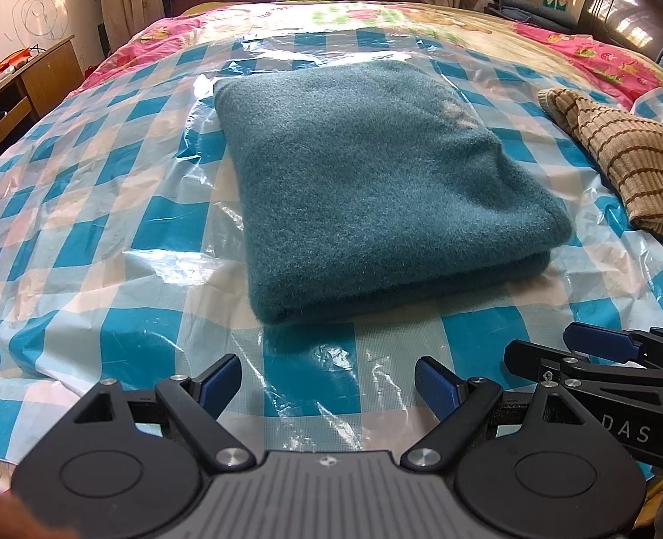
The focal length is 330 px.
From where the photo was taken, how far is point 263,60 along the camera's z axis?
423 millimetres

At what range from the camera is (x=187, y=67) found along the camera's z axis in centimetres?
44.3

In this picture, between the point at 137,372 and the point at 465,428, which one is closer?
the point at 465,428

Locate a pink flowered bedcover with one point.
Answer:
(604, 60)

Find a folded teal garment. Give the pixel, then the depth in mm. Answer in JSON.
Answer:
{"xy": [382, 191], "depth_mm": 180}

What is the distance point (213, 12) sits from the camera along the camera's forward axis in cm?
78.2

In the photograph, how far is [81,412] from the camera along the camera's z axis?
0.062m

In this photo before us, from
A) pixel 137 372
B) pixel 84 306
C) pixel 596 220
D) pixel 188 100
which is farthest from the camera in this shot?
pixel 188 100

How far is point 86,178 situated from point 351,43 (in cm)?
46.0

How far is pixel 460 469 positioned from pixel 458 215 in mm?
148

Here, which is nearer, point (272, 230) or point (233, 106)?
point (272, 230)

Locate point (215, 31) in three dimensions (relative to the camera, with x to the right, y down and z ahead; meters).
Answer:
(-0.283, -0.598, 0.614)

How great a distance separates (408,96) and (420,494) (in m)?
0.272

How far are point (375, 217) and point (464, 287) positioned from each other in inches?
2.91

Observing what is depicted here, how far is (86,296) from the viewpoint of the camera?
0.188 meters

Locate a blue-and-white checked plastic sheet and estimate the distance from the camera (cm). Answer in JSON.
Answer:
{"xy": [85, 226], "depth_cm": 24.1}

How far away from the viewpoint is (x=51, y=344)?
153 millimetres

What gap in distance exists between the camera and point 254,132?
7.92 inches

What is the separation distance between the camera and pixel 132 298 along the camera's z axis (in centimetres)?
18.0

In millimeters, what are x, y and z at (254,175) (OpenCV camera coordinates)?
(-46, -56, 185)
